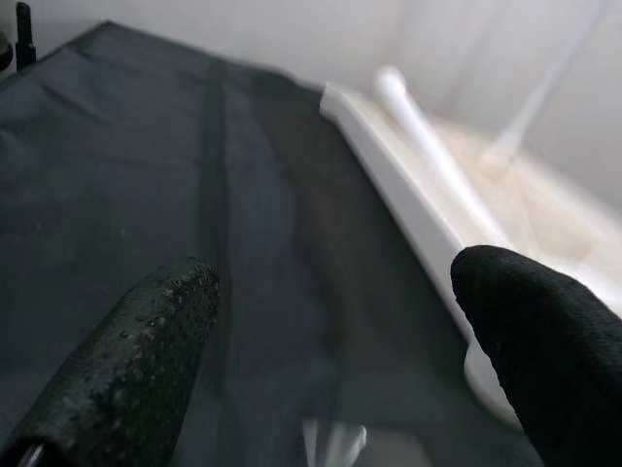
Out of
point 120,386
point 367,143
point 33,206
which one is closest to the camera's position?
point 120,386

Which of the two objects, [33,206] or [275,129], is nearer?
[33,206]

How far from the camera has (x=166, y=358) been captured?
0.221 feet

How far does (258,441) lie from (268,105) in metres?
0.395

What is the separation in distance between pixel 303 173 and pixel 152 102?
0.167m

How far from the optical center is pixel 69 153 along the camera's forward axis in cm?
26.0

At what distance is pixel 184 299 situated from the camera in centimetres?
7.8

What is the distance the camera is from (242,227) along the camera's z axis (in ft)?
0.823

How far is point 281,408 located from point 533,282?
0.380 feet

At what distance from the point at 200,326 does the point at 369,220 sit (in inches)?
9.07

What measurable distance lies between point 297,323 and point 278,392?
4.2cm

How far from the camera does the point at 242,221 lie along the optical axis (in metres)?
0.256

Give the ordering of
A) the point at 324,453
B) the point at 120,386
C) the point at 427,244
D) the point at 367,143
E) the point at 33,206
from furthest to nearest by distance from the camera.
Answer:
the point at 367,143 → the point at 427,244 → the point at 33,206 → the point at 324,453 → the point at 120,386

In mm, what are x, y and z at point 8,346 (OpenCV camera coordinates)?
(-115, 42, 145)

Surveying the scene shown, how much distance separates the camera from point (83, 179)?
241 millimetres

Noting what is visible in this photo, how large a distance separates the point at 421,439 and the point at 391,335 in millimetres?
56

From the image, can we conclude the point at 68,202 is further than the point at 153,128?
No

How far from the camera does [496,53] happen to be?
31.07 inches

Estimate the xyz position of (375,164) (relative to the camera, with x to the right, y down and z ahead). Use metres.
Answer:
(0.056, -0.064, 0.371)

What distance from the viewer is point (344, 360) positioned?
0.614 ft

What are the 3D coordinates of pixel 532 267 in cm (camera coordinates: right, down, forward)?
(4.4, 0.7, 8.0)

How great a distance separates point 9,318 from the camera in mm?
154

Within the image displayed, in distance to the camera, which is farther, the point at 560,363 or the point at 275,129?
the point at 275,129
